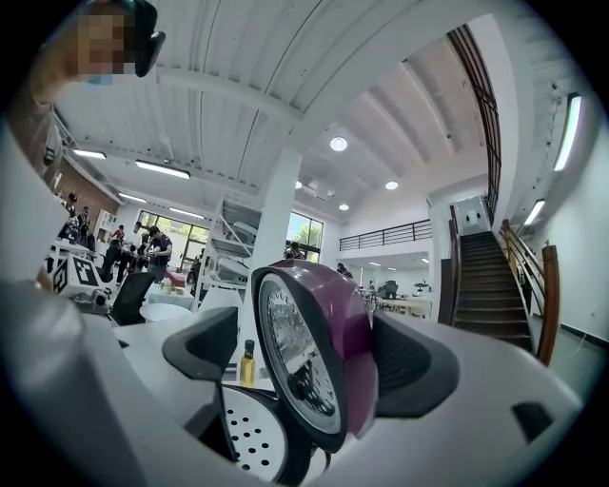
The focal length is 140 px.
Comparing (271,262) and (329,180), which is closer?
(271,262)

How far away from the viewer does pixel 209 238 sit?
49.39 inches

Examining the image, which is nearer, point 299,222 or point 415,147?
point 415,147

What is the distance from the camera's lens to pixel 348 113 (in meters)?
3.83

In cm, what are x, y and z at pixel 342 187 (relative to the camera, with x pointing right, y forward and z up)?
(208.3, 750.8, 295.7)

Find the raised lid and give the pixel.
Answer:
(334,319)

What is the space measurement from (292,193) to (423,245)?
5958 mm

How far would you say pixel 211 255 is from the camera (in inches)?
203.68

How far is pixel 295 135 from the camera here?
1.43m

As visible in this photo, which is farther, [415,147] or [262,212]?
[415,147]

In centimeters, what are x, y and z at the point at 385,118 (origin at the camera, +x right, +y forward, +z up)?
(285.7, 371.0, 431.5)

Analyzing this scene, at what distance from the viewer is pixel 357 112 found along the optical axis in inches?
147.50

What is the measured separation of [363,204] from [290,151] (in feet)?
24.44

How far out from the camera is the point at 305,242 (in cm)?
794.0

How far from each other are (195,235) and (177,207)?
1949 mm

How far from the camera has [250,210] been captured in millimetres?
1587

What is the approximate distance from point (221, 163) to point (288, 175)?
167.6cm

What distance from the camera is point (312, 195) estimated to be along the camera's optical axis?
7.27m
